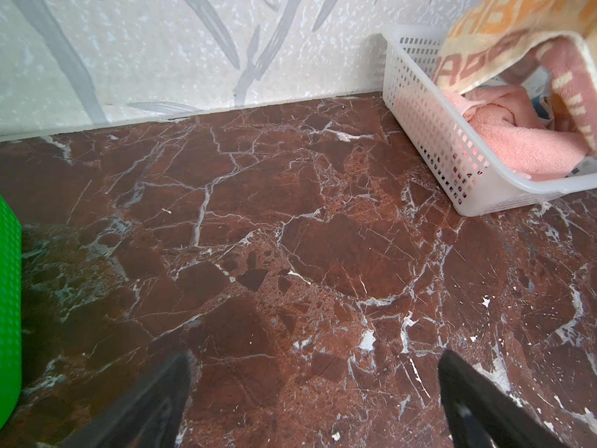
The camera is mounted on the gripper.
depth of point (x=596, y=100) 26.3 cm
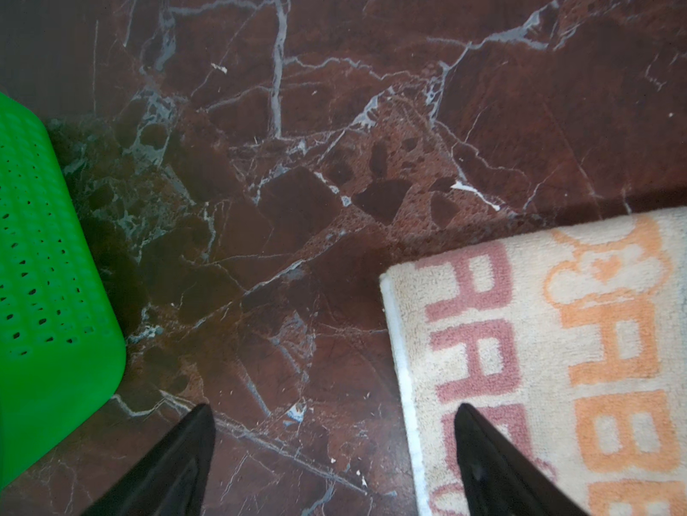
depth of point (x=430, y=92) 16.0 cm
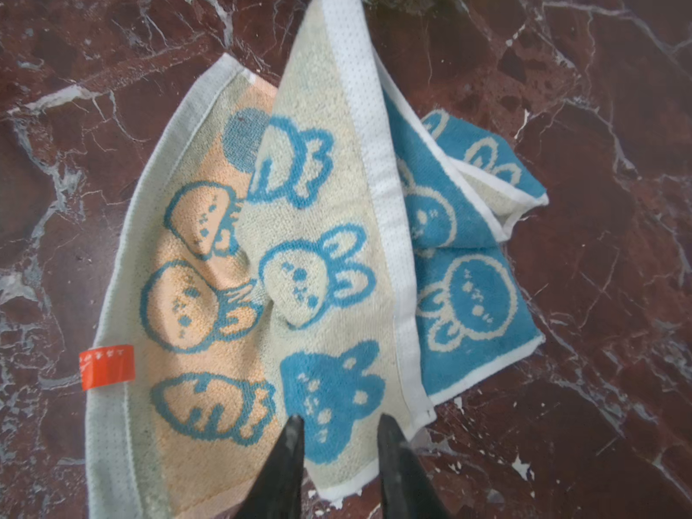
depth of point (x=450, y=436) 17.7 cm
